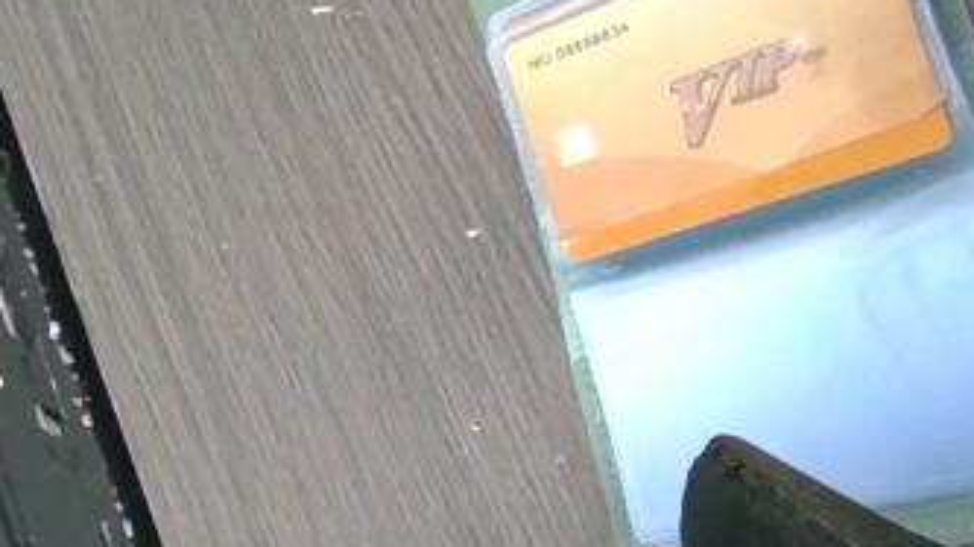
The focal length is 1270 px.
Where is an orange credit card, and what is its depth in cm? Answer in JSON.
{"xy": [723, 89], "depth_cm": 27.2}
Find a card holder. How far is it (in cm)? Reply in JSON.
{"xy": [808, 288], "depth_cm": 27.0}
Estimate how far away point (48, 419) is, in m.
0.40
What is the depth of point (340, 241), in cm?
34.3
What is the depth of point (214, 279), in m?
0.36
